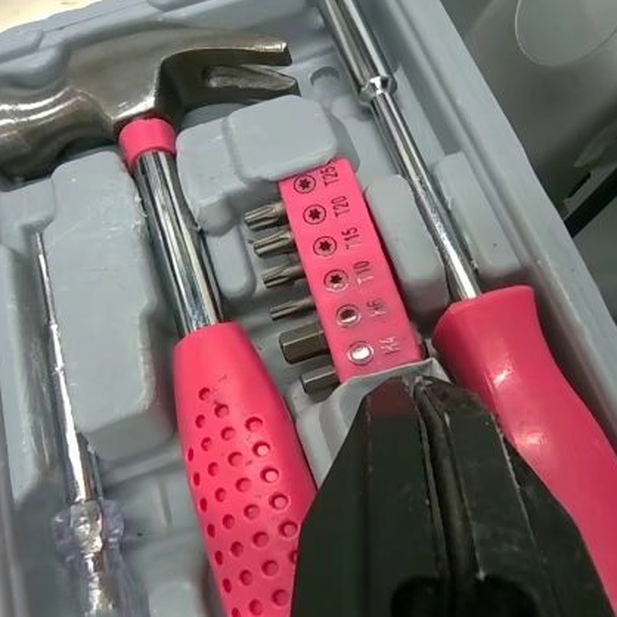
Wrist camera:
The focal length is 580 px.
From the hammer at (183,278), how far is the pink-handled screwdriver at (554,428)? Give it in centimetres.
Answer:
~7.4 cm
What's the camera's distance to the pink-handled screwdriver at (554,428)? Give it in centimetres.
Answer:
~9.5 cm
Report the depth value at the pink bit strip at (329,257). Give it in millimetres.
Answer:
~113 mm
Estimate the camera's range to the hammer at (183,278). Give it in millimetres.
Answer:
~114 mm
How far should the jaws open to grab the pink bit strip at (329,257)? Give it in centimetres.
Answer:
~1.5 cm
